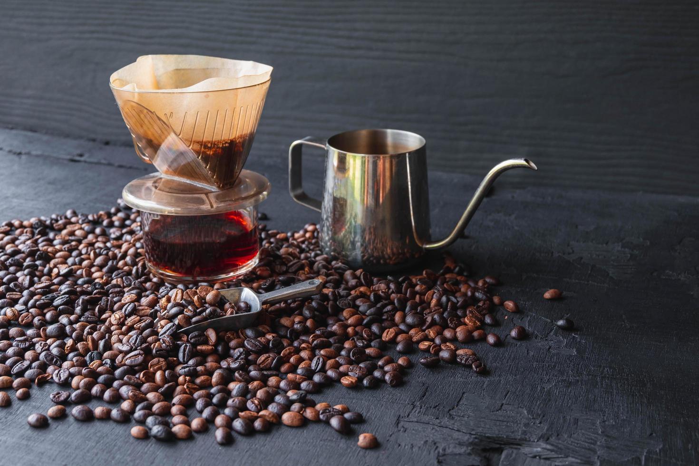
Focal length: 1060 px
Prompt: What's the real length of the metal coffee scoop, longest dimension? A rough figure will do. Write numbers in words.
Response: one hundred two millimetres

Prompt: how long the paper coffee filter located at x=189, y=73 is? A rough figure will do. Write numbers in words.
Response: one hundred seventeen millimetres

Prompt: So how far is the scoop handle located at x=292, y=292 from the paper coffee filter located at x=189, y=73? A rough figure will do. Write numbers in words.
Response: one hundred eighty-five millimetres

